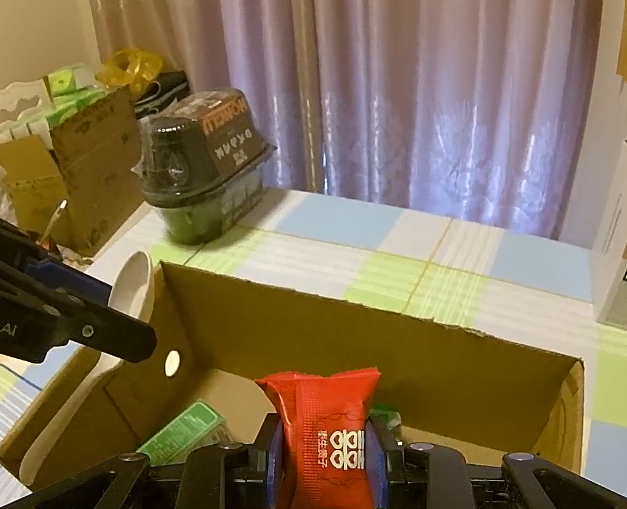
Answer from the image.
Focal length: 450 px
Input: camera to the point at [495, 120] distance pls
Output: 124.7 cm
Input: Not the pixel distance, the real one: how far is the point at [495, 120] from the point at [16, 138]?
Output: 136.5 cm
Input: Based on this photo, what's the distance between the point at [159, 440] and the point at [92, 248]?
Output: 100.8 cm
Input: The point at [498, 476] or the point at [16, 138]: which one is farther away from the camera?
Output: the point at [16, 138]
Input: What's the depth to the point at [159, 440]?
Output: 29.6 cm
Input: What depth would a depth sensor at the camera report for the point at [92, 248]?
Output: 115.3 cm
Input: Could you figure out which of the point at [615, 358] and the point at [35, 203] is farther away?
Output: the point at [35, 203]
